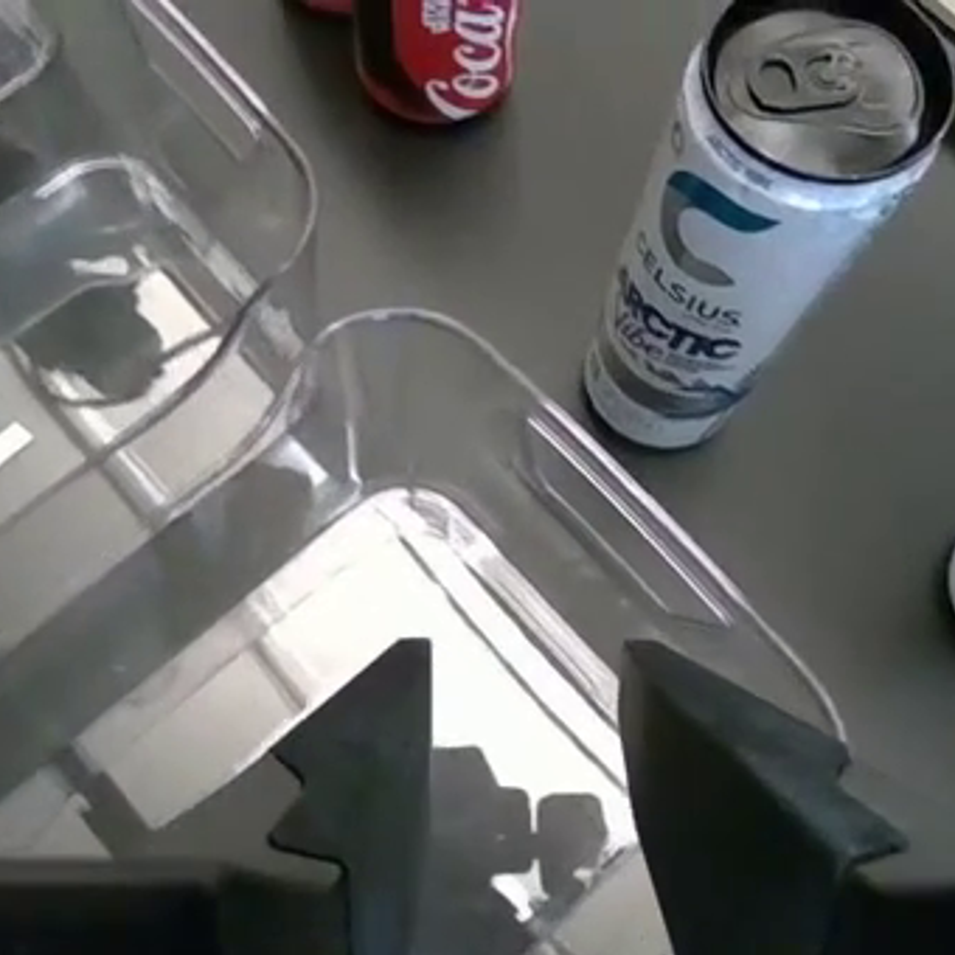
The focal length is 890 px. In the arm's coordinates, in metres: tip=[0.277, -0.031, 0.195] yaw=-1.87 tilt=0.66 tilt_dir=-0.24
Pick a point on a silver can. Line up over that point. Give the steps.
Silver can: pixel (813, 113)
Going straight down, the gripper lands at: (505, 740)
Offset right in the picture ≈ 0.065 m
Offset up in the picture ≈ 0.122 m
Picture right, in the arm's axes = (cos(yaw), sin(yaw)) = (cos(-1.87), sin(-1.87)) = (-0.295, -0.956)
Picture up, in the arm's axes = (-sin(yaw), cos(yaw)) = (0.956, -0.295)
Move = offset right × picture right + offset up × picture up = 0.065 × (-0.295, -0.956) + 0.122 × (0.956, -0.295) = (0.097, -0.098) m
Goal = tip + move = (0.277, -0.031) + (0.097, -0.098) = (0.374, -0.129) m
Length of the move = √(0.097² + (-0.098)²) = 0.138 m
Already lined up (within 0.02 m)? 0.138 ≥ 0.02, so no
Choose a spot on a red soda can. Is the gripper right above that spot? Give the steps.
Red soda can: pixel (431, 43)
Going straight down, the gripper lands at: (505, 740)
Offset right in the picture ≈ -0.023 m
Offset up in the picture ≈ 0.242 m
Picture right, in the arm's axes = (cos(yaw), sin(yaw)) = (cos(-1.87), sin(-1.87)) = (-0.295, -0.956)
Picture up, in the arm's axes = (-sin(yaw), cos(yaw)) = (0.956, -0.295)
Move = offset right × picture right + offset up × picture up = -0.023 × (-0.295, -0.956) + 0.242 × (0.956, -0.295) = (0.238, -0.049) m
Goal = tip + move = (0.277, -0.031) + (0.238, -0.049) = (0.515, -0.080) m
Length of the move = √(0.238² + (-0.049)²) = 0.243 m
Lined up (within 0.02 m)? 0.243 ≥ 0.02, so no
